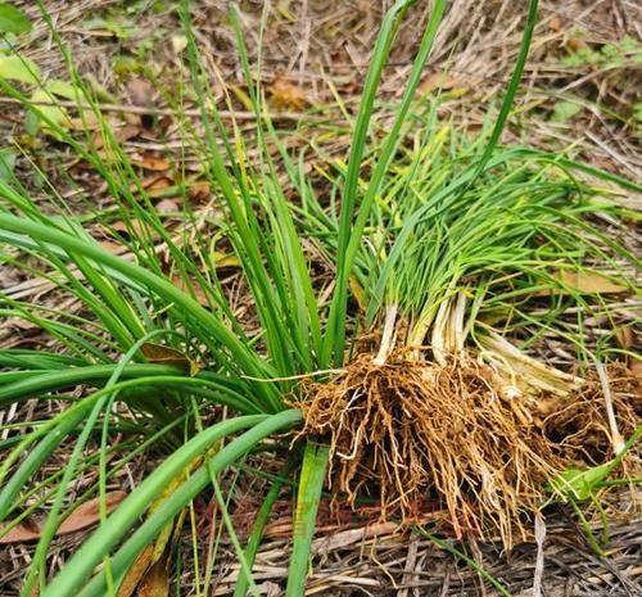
Does the dead leaf near (589, 281) appear closer to the camera than the brown root near (432, 443) in this picture? -> No
distance the brown root near (432, 443) and the dead leaf near (589, 281)
Roughly is fine. -> 0.26 m
Is the camera more than 0.47 m away from the surface at (150, 144)? -> Yes
What depth does the camera see the surface at (337, 399) at? Roughly is fine. -> 0.75 m
Need to know the nearer one: the surface at (325, 257) or the surface at (108, 312). -> The surface at (108, 312)
How far is the surface at (108, 312) located from the surface at (325, 257)? Roughly is fine. -> 0.26 m
